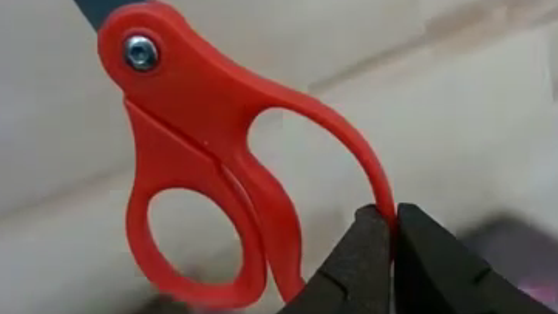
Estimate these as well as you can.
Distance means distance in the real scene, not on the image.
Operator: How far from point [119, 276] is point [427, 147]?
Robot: 150 mm
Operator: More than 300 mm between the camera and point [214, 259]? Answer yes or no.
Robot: no
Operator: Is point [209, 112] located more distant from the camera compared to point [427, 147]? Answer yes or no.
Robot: no
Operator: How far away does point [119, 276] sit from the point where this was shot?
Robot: 222 mm
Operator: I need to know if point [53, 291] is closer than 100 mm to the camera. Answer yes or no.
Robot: no
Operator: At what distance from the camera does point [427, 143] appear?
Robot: 236 mm
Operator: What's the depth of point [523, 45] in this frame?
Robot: 229 mm
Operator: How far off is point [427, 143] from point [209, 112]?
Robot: 164 mm
